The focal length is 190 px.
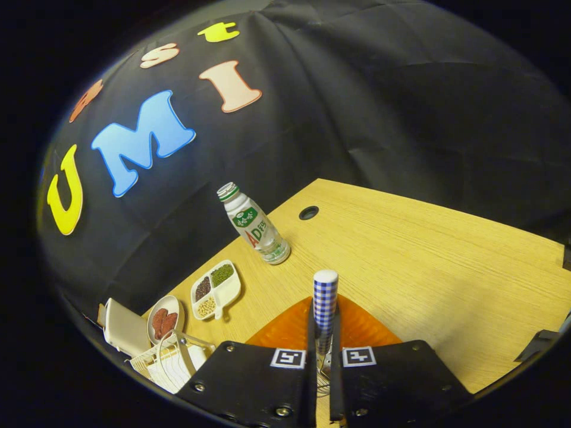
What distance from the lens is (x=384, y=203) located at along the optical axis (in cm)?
41.5

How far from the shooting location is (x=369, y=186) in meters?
0.899

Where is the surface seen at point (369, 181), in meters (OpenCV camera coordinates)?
(0.402, -0.188, 0.879)

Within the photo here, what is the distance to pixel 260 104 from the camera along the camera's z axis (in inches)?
26.81

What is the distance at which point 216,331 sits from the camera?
31.7 cm

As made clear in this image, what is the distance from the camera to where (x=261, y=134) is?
2.356 ft

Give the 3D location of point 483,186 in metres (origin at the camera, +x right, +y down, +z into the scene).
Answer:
(0.688, -0.127, 0.413)

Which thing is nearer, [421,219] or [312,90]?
[421,219]

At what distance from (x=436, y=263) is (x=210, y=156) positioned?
2.439ft

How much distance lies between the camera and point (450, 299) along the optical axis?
16.3 centimetres

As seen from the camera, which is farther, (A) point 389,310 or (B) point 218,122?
(B) point 218,122

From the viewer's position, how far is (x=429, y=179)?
0.610m

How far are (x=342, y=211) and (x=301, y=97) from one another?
661 mm

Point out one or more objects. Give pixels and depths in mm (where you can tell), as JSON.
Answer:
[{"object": "orange plate", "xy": [288, 330], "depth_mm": 88}, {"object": "spoon", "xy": [325, 300], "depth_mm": 93}, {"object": "white wire dish rack", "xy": [169, 359]}, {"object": "white box", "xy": [124, 327]}, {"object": "plastic drink bottle", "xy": [253, 226], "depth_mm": 354}, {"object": "table", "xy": [446, 267], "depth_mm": 205}]

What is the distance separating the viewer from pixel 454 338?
0.377ft

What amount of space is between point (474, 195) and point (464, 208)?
3.60 inches

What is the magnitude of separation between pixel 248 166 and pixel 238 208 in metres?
0.435
